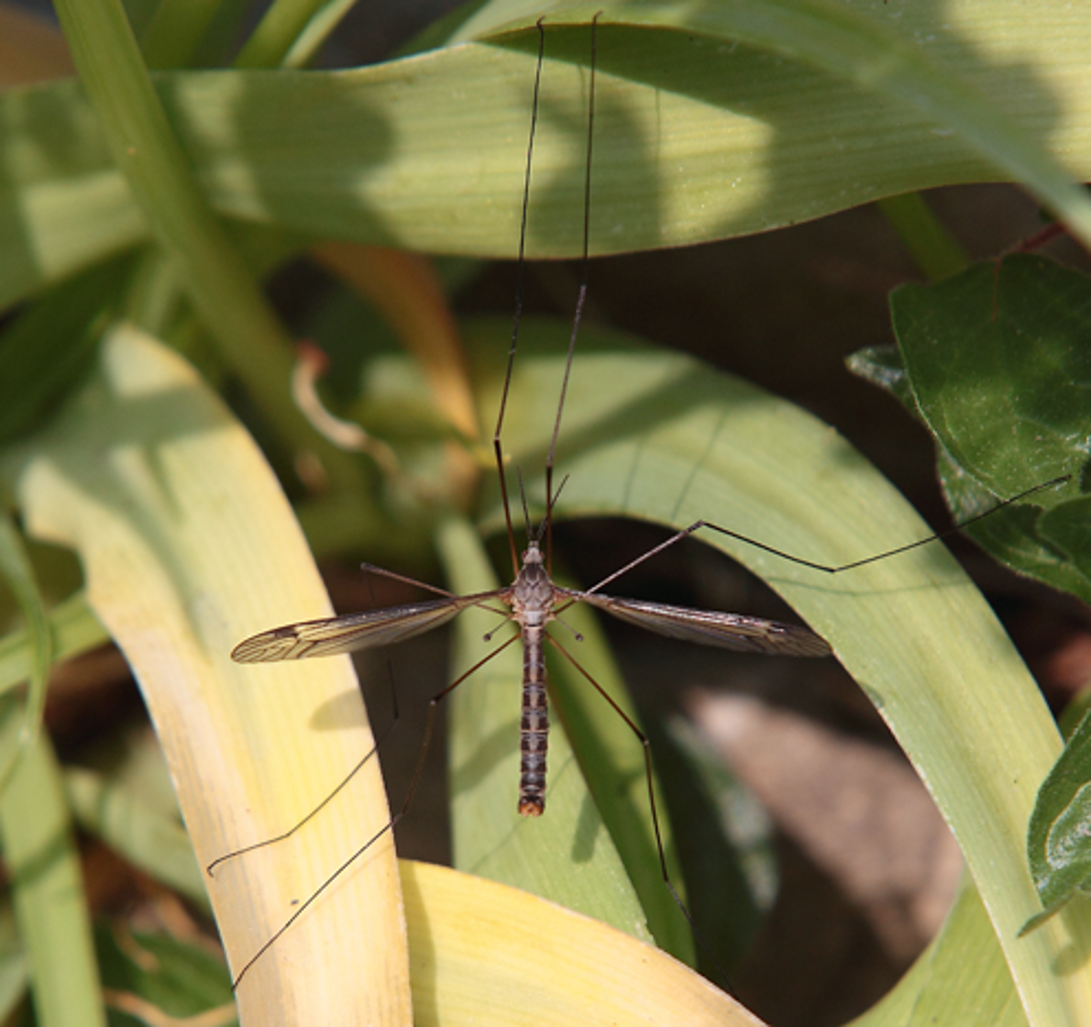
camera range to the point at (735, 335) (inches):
5
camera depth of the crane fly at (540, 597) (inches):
4
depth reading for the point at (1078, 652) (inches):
4
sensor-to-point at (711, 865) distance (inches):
4
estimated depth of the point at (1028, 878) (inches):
3
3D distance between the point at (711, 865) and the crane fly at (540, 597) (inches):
1
